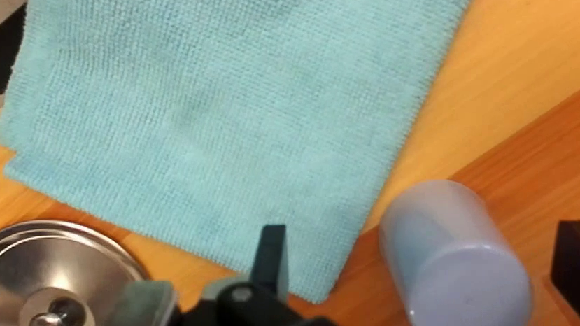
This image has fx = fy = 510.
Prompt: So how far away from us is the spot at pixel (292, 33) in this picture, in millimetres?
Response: 203

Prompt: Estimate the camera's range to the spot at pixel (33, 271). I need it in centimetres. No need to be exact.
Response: 25

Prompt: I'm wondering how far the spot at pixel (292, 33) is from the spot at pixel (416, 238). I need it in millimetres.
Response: 92

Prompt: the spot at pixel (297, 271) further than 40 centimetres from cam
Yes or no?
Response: No

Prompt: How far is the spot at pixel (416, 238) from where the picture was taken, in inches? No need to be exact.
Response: 7

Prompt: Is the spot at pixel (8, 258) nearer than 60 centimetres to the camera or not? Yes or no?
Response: Yes

